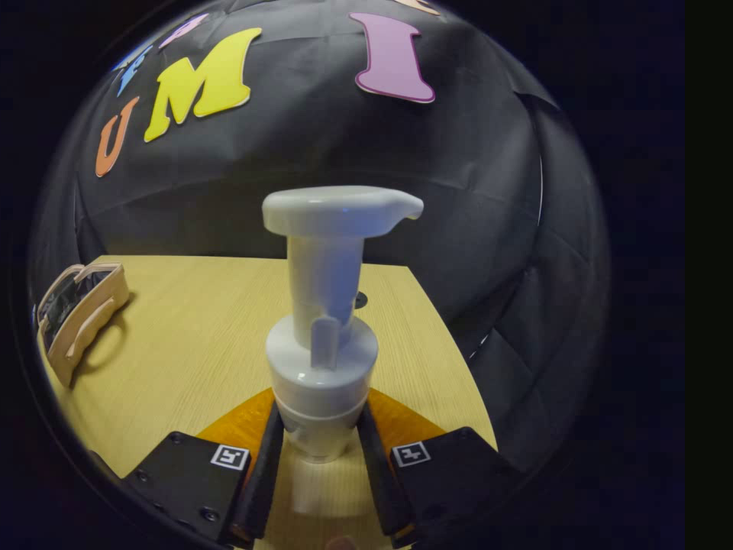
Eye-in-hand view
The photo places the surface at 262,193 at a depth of twenty-one inches.
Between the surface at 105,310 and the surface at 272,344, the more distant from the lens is the surface at 105,310.
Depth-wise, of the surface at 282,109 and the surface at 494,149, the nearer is the surface at 282,109.
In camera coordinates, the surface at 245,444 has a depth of three inches.
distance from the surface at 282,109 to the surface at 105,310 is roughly twenty-three inches
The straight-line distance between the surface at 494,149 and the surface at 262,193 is twenty-four inches.
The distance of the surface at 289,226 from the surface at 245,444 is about four inches.
